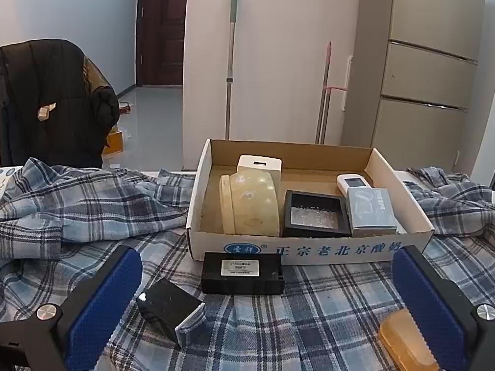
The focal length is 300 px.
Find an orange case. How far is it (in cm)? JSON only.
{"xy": [408, 341], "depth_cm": 17.1}
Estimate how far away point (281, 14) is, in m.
1.494
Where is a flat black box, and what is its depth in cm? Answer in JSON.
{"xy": [242, 273], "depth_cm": 23.2}
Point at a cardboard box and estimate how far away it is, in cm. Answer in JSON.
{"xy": [308, 251], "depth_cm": 25.6}
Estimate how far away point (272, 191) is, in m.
0.256
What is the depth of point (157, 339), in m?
0.179
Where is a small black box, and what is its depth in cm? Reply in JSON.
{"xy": [170, 312], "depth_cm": 17.4}
